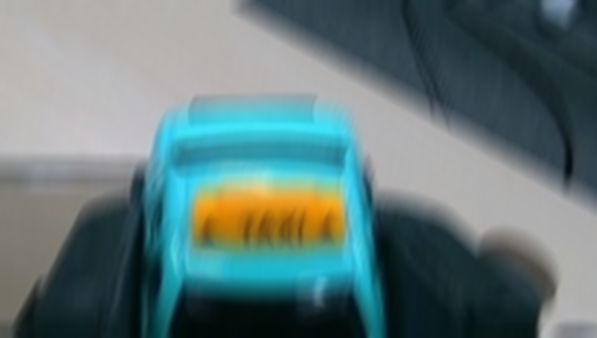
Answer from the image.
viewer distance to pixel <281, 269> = 8.5 cm
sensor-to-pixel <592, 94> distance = 155.3 cm
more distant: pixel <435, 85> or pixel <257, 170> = pixel <435, 85>
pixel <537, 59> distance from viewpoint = 159.6 cm
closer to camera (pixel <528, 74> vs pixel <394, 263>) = pixel <394, 263>
